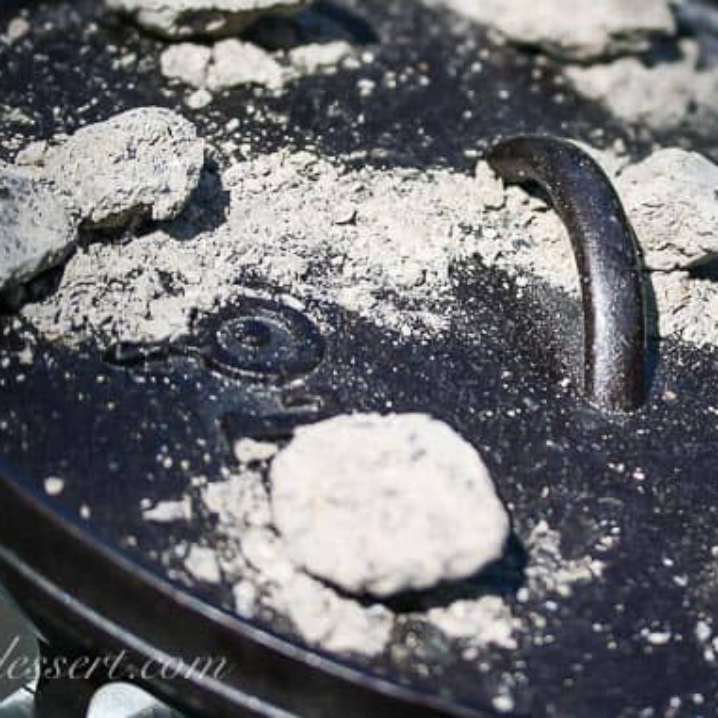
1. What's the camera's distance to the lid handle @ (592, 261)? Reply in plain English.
Measured from the camera, the lid handle @ (592, 261) is 39.6 cm away.
